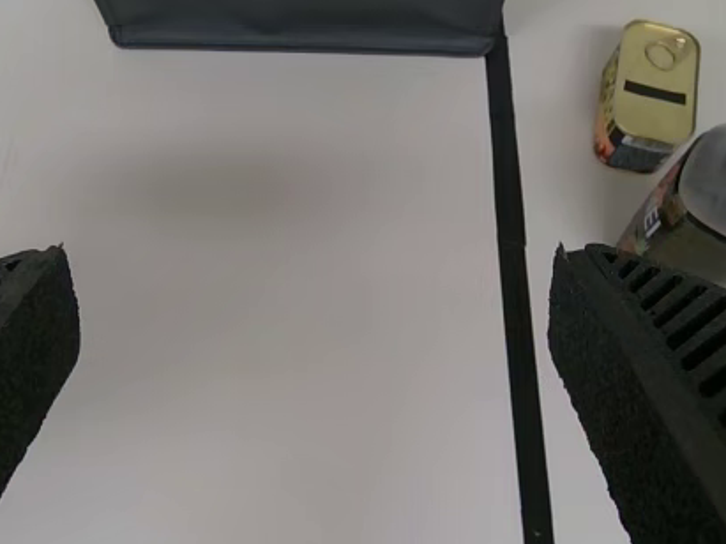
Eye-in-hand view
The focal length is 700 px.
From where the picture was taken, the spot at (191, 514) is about 41 cm away.
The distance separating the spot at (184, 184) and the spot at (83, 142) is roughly 8 cm.
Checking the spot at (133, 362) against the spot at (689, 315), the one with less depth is the spot at (689, 315).
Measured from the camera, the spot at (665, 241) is 38 cm away.
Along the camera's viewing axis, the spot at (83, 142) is 49 cm out.
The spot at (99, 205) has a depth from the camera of 48 cm.
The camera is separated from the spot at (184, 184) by 48 cm.
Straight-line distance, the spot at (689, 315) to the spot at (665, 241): 32 cm.
